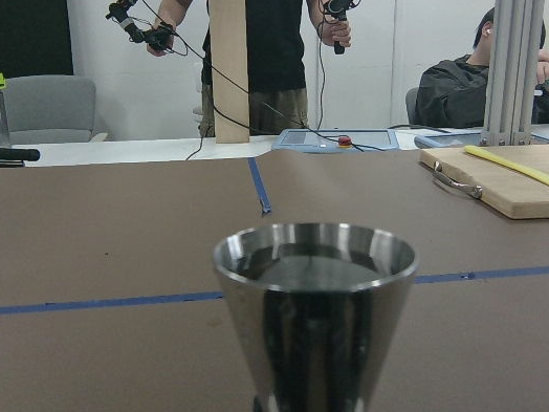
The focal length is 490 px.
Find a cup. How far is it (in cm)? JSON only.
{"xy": [313, 313], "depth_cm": 16.9}
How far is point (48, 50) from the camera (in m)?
2.314
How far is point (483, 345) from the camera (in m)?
0.282
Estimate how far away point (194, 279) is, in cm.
36.6
